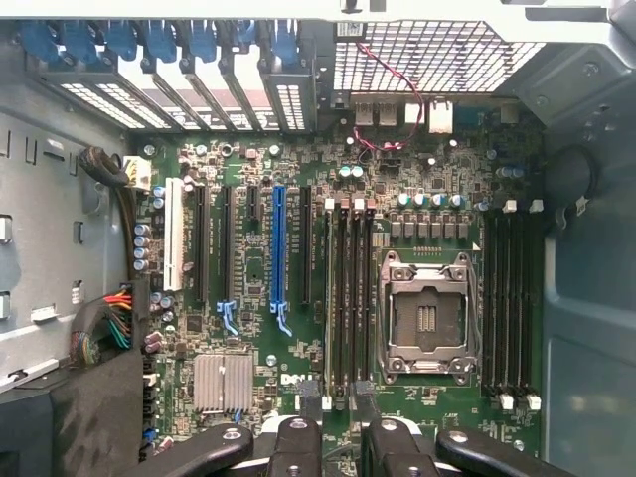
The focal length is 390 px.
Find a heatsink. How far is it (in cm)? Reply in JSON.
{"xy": [224, 382], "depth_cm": 30.3}
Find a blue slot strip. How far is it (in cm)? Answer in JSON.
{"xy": [279, 249], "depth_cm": 30.4}
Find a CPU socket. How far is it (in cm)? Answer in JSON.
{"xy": [427, 309], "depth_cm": 30.6}
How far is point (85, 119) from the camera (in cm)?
25.7
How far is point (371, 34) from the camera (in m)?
0.20
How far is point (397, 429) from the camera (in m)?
0.11
